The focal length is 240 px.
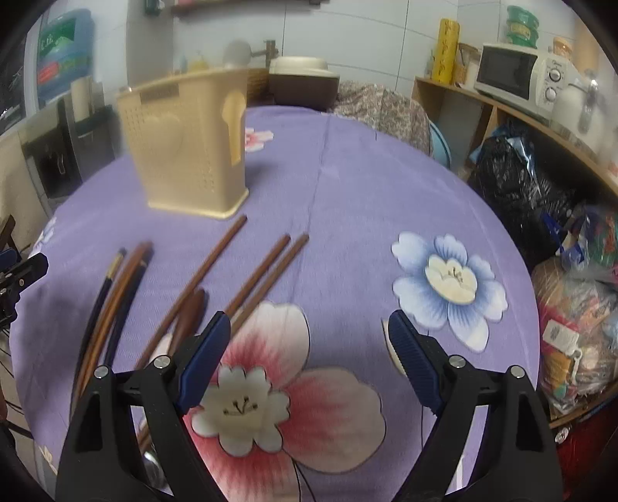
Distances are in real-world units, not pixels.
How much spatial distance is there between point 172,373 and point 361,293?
0.509 ft

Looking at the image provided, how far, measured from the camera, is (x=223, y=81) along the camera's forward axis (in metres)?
0.148

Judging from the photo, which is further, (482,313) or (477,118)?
(477,118)

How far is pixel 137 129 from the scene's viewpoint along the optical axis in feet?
0.573

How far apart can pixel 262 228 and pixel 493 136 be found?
708 millimetres

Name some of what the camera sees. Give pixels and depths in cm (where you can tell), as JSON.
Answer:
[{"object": "spoon bowl", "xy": [236, 53]}, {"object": "microwave", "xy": [513, 77]}, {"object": "rice cooker", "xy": [303, 80], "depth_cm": 58.8}]

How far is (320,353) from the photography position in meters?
0.153

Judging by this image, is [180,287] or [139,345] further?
[180,287]

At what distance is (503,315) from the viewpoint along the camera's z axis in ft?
0.569

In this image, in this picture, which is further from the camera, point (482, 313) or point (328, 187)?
point (328, 187)

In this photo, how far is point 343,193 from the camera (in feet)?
0.969

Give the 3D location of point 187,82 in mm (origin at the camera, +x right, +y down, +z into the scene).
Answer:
(-99, -137, 139)

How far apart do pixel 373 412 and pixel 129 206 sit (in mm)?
359

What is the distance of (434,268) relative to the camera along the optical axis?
214mm

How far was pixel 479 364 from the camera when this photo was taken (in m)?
0.142

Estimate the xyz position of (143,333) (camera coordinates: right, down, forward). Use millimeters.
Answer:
(-130, 66, 145)

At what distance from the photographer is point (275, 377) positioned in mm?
138

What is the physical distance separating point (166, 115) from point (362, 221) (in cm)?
23.2
